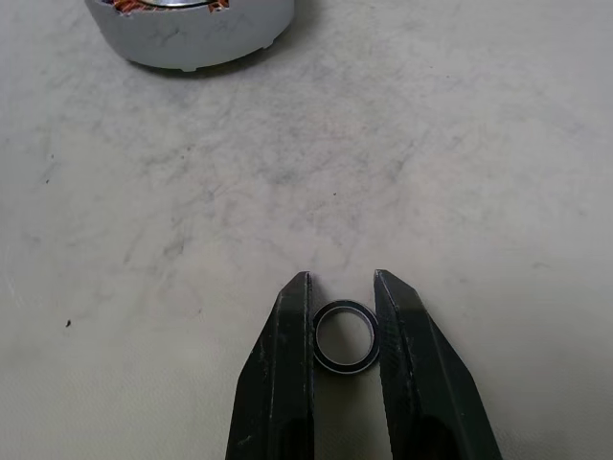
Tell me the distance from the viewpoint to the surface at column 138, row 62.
It's about 5.5 inches away.
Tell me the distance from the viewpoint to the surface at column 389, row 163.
It's about 4.9 inches away.
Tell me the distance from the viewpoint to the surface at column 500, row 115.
It's about 5.2 inches away.
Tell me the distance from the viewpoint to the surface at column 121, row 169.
It's about 4.9 inches away.
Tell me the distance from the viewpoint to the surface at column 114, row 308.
It's about 4.0 inches away.
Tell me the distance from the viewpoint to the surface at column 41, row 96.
It's about 5.7 inches away.
